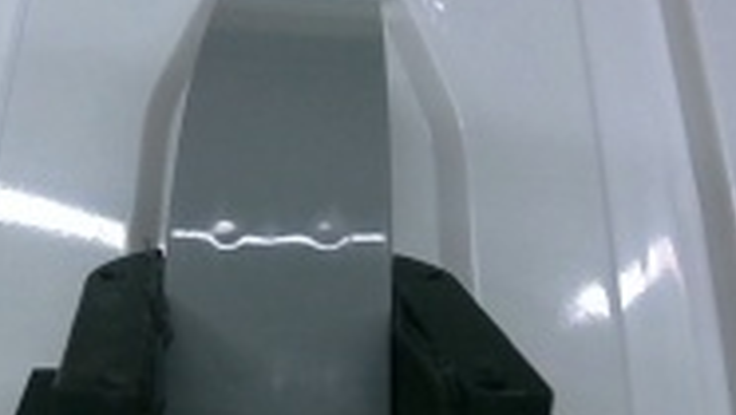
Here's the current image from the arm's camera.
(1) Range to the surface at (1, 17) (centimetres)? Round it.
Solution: around 15 cm
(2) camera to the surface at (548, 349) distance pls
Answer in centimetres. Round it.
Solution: around 15 cm
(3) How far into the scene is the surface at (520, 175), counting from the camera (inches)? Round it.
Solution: around 6 in
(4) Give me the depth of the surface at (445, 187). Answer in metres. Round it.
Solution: around 0.16 m
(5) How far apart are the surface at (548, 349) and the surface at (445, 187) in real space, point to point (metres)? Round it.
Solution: around 0.03 m
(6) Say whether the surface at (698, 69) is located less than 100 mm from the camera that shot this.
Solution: no
